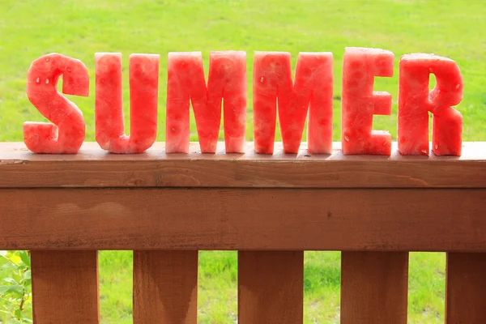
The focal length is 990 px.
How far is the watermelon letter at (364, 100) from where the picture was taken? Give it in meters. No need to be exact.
1.4 meters
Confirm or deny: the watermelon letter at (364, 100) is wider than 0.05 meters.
yep
